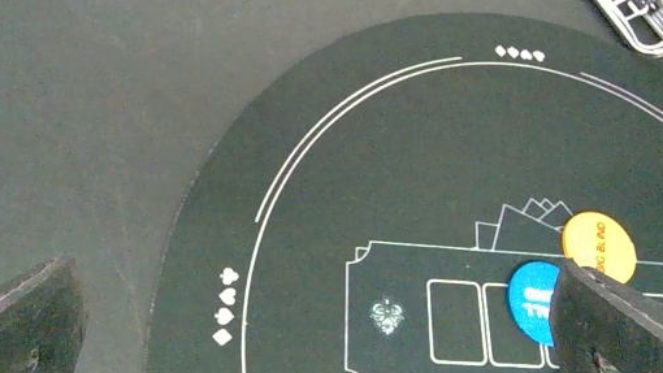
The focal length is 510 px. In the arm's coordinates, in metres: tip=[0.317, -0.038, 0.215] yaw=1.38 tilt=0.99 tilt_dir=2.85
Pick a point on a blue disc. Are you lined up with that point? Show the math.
Blue disc: pixel (532, 283)
Where the gripper would land, going straight down: (261, 371)
Error right in the image ≈ 0.162 m
Error up in the image ≈ 0.052 m
Image right, in the arm's axes = (cos(yaw), sin(yaw)) = (cos(1.38), sin(1.38)) = (0.190, 0.982)
Image up, in the arm's axes = (-sin(yaw), cos(yaw)) = (-0.982, 0.190)
Move = error right × image right + error up × image up = 0.162 × (0.190, 0.982) + 0.052 × (-0.982, 0.190) = (-0.020, 0.169) m
Goal = tip + move = (0.317, -0.038) + (-0.020, 0.169) = (0.297, 0.131) m
Distance to move = √((-0.020)² + 0.169²) = 0.170 m
Lined up (within 0.02 m)? 0.170 ≥ 0.02, so no
